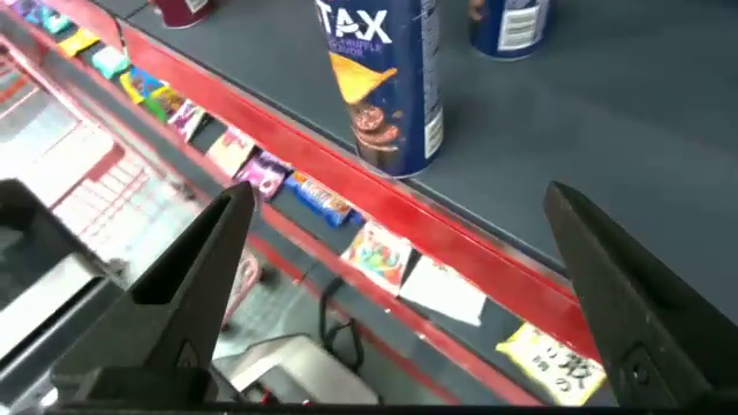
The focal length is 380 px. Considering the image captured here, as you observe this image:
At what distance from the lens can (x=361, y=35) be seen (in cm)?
18.1

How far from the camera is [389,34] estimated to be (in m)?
0.180

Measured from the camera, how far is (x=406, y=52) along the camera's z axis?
19.2 centimetres

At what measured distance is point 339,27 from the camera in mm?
182

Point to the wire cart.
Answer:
[69, 196]

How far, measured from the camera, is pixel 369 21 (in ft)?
0.573

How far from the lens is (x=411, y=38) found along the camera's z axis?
0.608 ft
